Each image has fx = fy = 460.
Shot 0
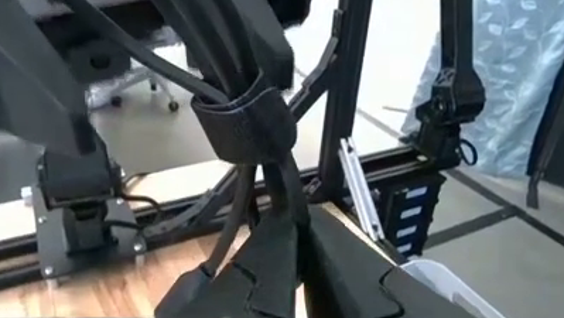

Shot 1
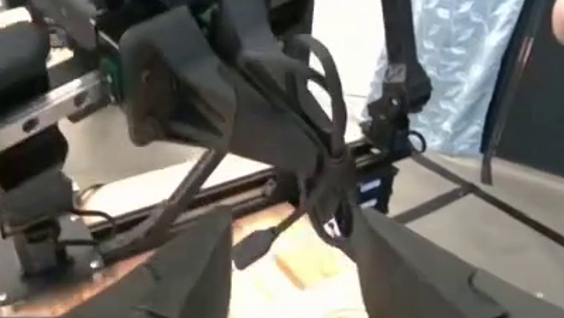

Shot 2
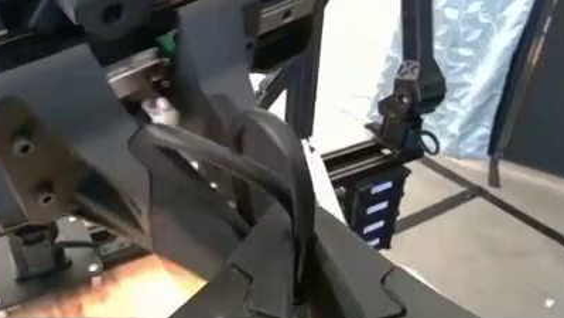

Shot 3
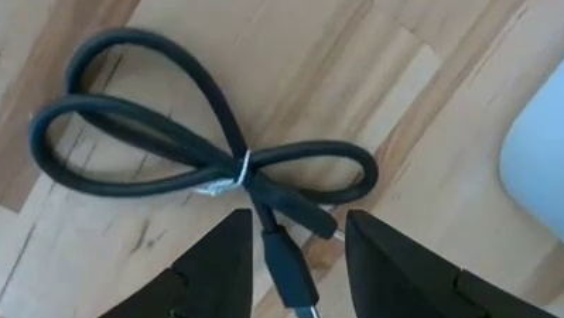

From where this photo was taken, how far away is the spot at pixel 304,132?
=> Approximately 0.15m.
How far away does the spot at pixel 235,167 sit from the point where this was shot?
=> Roughly 0.14m from the viewpoint.
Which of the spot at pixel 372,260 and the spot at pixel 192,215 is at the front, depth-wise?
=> The spot at pixel 372,260 is closer to the camera.
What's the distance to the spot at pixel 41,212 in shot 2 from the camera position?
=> About 0.13m from the camera.
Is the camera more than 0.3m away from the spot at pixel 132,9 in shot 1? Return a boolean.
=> False
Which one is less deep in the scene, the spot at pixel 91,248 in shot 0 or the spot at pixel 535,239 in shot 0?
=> That would be the spot at pixel 91,248 in shot 0.
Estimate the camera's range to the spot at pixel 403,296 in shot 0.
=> It's 0.07m away.
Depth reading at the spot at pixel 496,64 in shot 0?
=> It's roughly 2.30m from the lens.
